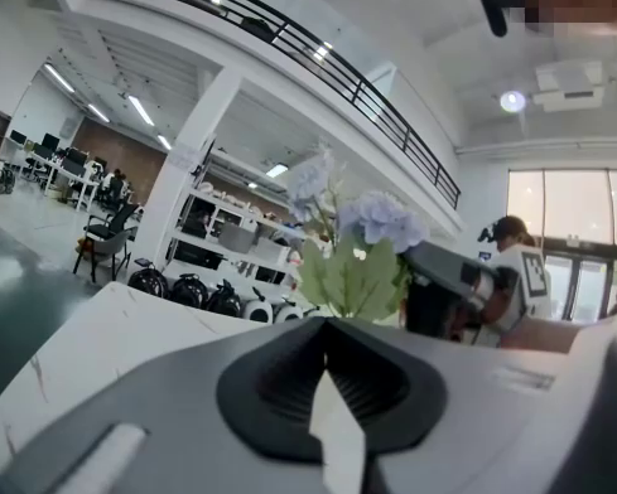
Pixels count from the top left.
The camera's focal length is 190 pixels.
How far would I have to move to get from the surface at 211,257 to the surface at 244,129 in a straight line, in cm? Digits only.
233.0
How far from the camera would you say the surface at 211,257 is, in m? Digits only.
3.104
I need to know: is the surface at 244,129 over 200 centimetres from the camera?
Yes.
